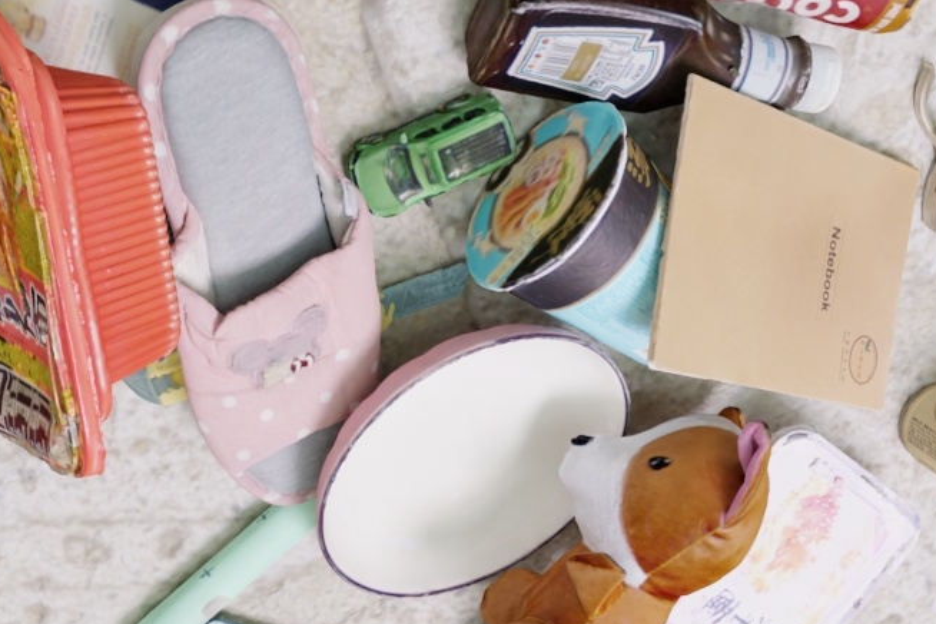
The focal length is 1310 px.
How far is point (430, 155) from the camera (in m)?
0.667
